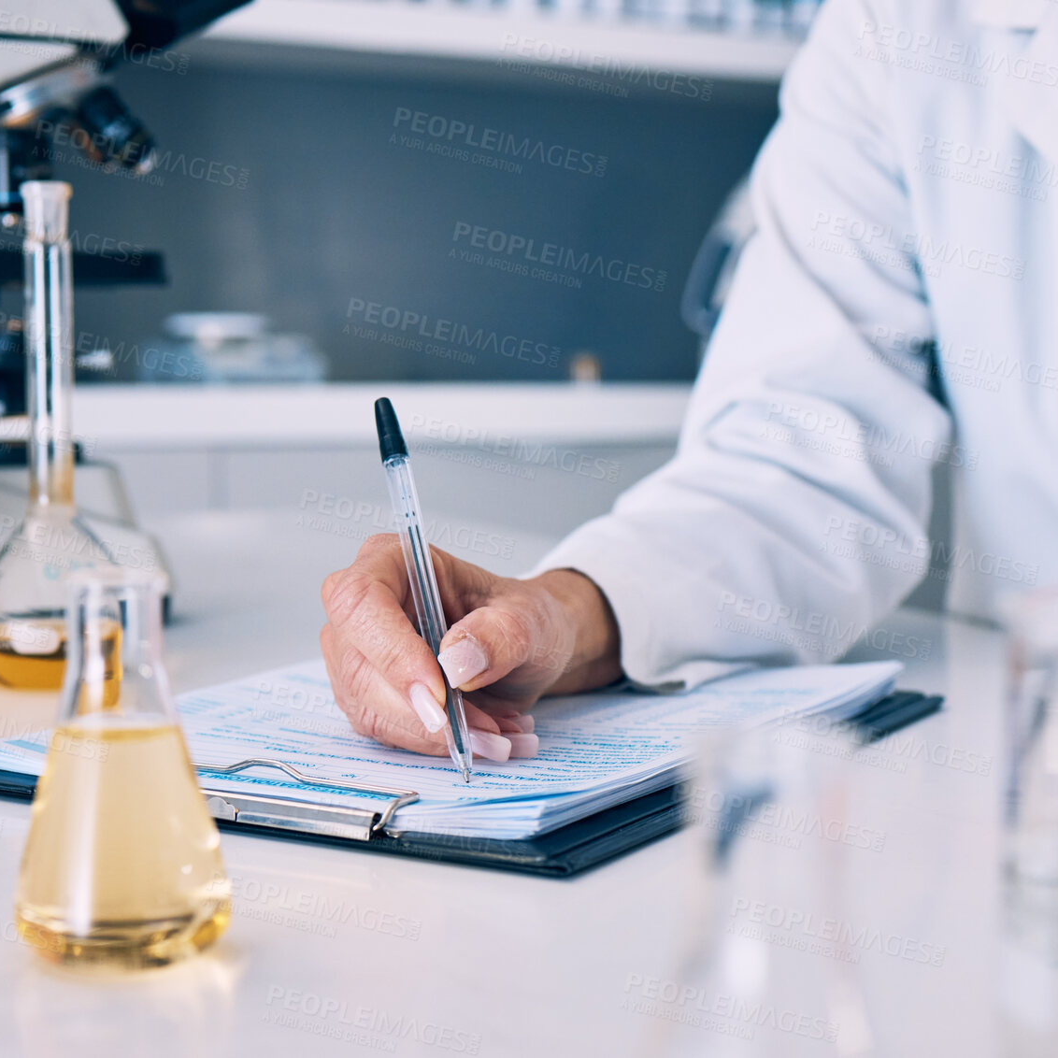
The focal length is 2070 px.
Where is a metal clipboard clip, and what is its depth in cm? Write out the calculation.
Position in the image: (302, 807)
Endpoints: (203, 793), (417, 799)
Size in pixels = √((417 − 203)² + (799 − 793)²) = 214 px
Physical size ≈ 7.2 cm
Distance from the camera = focal length × physical size / size in pixels = 2070 × 7.2 / 214 = 69.6 cm
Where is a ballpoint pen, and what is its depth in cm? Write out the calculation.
Position in the image: (421, 568)
Endpoints: (384, 396), (466, 779)
Size in pixels = √((466 − 384)² + (779 − 396)²) = 392 px
Physical size ≈ 14.7 cm
Distance from the camera = focal length × physical size / size in pixels = 2070 × 14.7 / 392 = 77.6 cm
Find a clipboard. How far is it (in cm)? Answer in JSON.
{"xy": [447, 847], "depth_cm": 67.0}
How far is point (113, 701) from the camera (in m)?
0.590
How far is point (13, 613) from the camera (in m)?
0.912
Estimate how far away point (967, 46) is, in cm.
113.0
